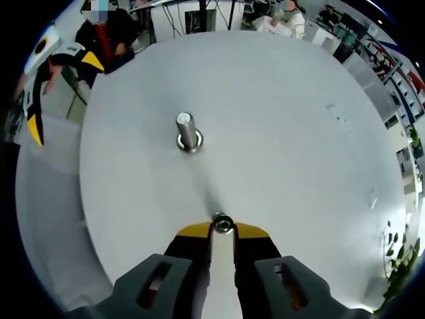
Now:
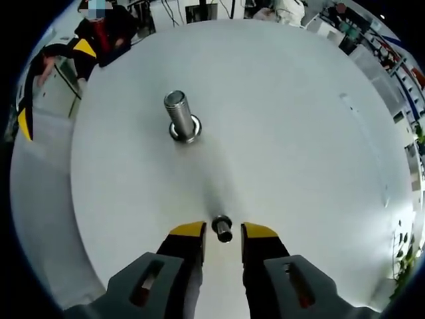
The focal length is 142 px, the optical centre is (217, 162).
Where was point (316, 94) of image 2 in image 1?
[306, 106]
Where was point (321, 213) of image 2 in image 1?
[306, 213]
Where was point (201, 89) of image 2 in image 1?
[202, 103]
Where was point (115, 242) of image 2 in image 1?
[123, 239]
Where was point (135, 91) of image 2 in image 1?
[140, 100]
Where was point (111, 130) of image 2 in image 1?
[118, 137]
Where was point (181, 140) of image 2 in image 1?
[186, 150]
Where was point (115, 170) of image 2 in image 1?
[124, 174]
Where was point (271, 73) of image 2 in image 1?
[265, 87]
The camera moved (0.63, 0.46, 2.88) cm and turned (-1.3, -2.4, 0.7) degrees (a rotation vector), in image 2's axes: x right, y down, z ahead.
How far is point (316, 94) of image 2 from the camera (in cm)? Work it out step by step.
In image 1: (306, 106)
Lens distortion: too large to triangulate
Estimated depth ≈ 19.3 cm
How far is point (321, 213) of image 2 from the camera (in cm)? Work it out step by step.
In image 1: (306, 213)
Lens distortion: too large to triangulate
Estimated depth ≈ 13.6 cm
